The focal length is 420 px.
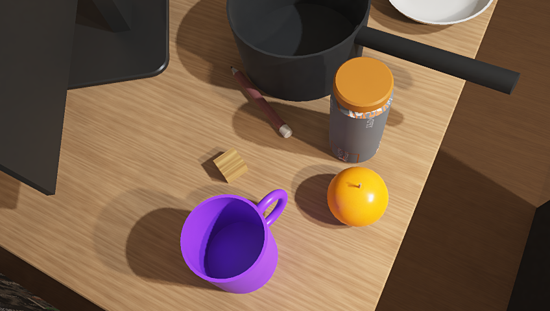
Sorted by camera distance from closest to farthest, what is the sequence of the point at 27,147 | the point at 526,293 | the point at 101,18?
the point at 27,147 < the point at 101,18 < the point at 526,293

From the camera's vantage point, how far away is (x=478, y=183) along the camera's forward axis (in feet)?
4.037

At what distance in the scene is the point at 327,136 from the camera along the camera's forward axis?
1.720 feet

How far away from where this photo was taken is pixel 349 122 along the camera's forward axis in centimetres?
41.3

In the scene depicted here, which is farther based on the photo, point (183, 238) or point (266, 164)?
point (266, 164)

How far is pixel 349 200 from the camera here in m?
0.429

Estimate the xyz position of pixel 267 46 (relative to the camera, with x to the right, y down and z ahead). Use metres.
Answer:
(-0.010, -0.150, 0.585)

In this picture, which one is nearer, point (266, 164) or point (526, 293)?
point (266, 164)

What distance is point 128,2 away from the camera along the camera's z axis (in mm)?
619

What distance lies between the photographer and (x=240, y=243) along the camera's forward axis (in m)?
0.477

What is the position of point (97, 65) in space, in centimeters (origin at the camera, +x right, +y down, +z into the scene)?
(-25.0, -12.7, 59.5)

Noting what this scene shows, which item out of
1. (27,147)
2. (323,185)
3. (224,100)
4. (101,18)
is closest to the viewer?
(27,147)

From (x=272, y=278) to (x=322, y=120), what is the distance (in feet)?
0.662

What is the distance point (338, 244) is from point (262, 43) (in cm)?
29.6

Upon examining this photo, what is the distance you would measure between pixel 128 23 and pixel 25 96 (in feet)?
0.843

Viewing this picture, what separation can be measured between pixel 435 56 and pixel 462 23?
0.189 m

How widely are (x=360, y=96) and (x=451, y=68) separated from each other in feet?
0.347

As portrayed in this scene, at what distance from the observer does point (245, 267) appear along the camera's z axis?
465 mm

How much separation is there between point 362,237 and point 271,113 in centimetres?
18.7

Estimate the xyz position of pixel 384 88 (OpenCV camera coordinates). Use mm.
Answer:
(101, -62, 389)

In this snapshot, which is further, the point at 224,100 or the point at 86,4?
the point at 86,4

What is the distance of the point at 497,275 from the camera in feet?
3.691

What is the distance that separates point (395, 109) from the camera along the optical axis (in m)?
0.529
